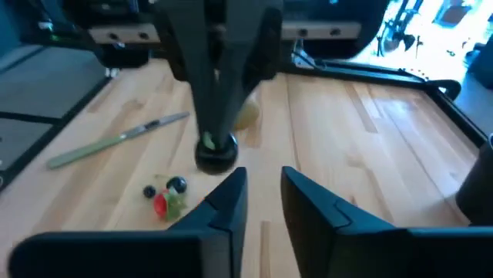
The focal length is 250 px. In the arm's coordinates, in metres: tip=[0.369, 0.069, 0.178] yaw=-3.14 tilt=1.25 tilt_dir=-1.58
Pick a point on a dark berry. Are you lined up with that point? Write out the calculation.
Dark berry: pixel (214, 153)
Where the gripper would land if it went straight down: below the image
Error right in the image: about -0.026 m
Error up in the image: about 0.016 m
Image right, in the arm's axes = (cos(yaw), sin(yaw)) = (cos(-3.14), sin(-3.14)) = (-1.000, -0.002)
Image up, in the arm's axes = (-sin(yaw), cos(yaw)) = (0.002, -1.000)
Move = error right * image right + error up * image up = -0.026 * (-1.000, -0.002) + 0.016 * (0.002, -1.000) = (0.026, -0.016) m
New position = tip + move = (0.369, 0.069) + (0.026, -0.016) = (0.395, 0.053) m
Length of the move = sqrt(0.026^2 + (-0.016)^2) = 0.031 m
Lined up (within 0.02 m)? 0.031 >= 0.02, so no
